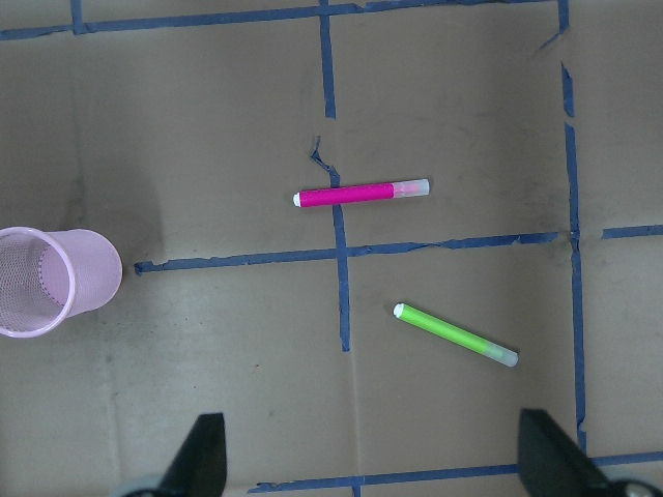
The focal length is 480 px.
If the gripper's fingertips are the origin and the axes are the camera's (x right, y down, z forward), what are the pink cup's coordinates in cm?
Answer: (-29.0, -3.1, 31.9)
